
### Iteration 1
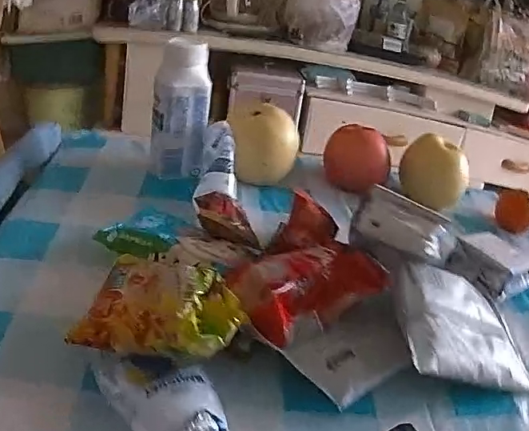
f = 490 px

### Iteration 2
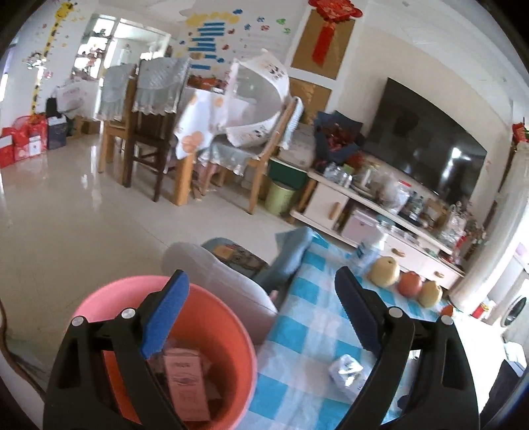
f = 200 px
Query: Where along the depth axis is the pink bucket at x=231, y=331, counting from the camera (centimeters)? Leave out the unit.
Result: 20.8
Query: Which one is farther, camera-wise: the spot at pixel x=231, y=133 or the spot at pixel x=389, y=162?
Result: spot at pixel x=389, y=162
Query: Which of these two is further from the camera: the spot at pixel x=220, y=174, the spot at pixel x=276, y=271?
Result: spot at pixel x=220, y=174
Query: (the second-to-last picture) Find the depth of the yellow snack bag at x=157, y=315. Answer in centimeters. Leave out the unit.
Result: 23.7
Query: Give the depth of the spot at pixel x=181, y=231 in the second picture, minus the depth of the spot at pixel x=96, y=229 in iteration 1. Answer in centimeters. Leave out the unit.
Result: 72.3
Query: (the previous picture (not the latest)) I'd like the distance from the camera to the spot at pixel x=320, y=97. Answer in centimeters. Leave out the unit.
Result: 146.3
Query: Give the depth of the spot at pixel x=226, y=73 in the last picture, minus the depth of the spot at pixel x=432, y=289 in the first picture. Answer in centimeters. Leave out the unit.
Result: 133.3
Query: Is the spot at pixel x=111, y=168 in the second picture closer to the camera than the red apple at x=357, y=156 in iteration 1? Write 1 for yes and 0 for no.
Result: 0
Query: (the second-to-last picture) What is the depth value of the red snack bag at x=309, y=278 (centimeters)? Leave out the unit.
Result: 28.1
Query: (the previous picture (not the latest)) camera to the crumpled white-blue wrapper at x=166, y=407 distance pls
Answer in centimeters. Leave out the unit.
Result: 20.9
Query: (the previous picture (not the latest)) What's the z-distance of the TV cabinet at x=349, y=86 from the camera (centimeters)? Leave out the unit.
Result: 150.2
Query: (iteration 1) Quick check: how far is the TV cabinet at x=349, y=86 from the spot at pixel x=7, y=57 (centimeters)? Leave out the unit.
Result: 108.2
